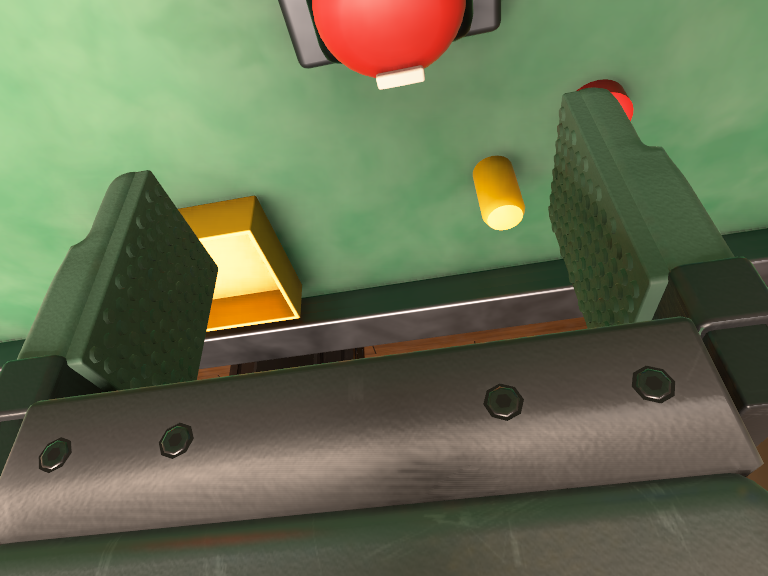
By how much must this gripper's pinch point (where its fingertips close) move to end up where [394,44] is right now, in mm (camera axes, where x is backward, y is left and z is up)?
(-31, -8, 53)

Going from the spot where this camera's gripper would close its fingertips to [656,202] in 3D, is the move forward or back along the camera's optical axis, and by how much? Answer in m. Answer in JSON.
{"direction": "back", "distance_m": 0.044}

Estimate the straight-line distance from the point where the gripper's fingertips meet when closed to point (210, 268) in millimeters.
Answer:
50

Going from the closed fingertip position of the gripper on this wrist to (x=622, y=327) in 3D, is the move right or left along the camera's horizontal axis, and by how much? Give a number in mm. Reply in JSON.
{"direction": "right", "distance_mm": 36}

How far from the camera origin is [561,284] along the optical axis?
329mm

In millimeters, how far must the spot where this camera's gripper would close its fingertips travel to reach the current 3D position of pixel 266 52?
129

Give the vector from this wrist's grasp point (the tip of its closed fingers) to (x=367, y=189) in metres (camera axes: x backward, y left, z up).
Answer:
(-0.157, 0.004, 0.031)

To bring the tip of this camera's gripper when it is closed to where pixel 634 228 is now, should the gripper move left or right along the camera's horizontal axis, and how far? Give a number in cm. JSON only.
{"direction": "right", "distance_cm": 4.7}

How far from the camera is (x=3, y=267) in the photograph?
1.060 feet

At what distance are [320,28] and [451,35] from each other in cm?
4.2

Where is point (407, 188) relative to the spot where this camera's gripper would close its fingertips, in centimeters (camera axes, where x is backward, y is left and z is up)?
(-15.8, -1.8, 3.2)

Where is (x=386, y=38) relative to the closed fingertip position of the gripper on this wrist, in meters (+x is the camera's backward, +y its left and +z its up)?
(-0.029, -0.006, 0.054)

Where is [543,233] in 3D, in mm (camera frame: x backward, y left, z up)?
(-322, -101, 35)

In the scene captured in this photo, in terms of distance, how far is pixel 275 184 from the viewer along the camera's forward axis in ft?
0.918

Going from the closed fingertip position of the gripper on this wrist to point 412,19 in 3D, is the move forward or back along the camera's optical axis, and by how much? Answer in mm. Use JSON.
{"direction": "forward", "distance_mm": 25}

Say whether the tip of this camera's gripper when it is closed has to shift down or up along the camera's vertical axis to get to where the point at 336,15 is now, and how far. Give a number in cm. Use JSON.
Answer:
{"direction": "up", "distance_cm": 5.8}

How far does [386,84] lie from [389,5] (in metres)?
0.024

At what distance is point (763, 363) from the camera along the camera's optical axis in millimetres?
67

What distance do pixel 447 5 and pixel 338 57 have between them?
3.9 cm

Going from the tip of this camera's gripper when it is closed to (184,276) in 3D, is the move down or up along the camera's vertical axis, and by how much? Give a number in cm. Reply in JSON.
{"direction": "down", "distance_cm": 2.1}
